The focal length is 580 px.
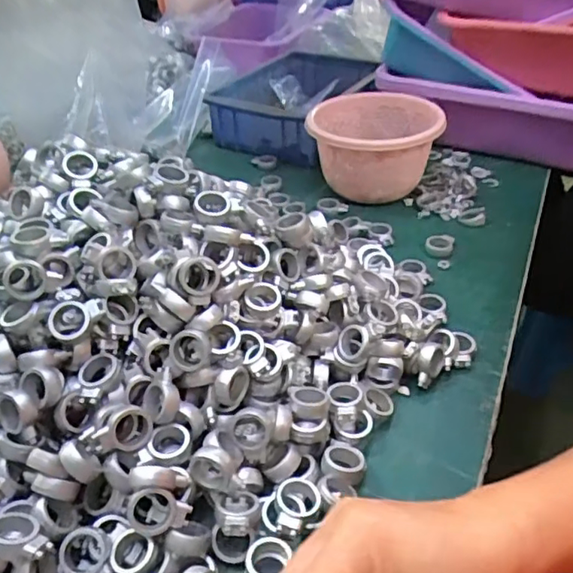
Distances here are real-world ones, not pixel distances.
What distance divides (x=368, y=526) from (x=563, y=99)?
20.83 inches

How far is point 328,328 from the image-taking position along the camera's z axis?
1.418 feet

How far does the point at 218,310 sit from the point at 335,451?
4.64 inches

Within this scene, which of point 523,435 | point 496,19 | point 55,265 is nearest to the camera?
point 55,265

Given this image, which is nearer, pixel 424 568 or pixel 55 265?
pixel 424 568

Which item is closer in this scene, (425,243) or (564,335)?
(425,243)

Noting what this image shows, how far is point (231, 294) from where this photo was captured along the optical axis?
1.280ft

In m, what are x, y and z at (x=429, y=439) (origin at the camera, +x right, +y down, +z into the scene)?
(0.099, 0.105, 0.397)

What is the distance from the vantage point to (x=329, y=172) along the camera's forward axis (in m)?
0.659

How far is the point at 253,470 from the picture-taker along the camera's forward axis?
355 mm

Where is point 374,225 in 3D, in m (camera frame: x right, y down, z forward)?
(0.089, -0.063, 0.589)

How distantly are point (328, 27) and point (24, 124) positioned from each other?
0.496 metres

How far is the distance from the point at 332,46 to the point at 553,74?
0.490m

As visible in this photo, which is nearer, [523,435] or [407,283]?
[407,283]

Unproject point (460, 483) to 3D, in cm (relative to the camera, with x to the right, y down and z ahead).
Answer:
(11.1, 12.6, 36.9)

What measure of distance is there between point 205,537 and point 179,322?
13.2 centimetres

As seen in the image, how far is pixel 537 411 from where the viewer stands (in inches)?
48.50

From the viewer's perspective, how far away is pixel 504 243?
574 millimetres

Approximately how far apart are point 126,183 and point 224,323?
0.130 metres

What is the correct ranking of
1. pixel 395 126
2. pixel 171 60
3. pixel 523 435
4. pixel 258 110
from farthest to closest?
pixel 523 435 > pixel 171 60 > pixel 258 110 > pixel 395 126

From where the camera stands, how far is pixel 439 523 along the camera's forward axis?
25.2cm

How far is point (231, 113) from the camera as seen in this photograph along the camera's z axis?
0.756m

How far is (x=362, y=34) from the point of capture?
0.894 metres
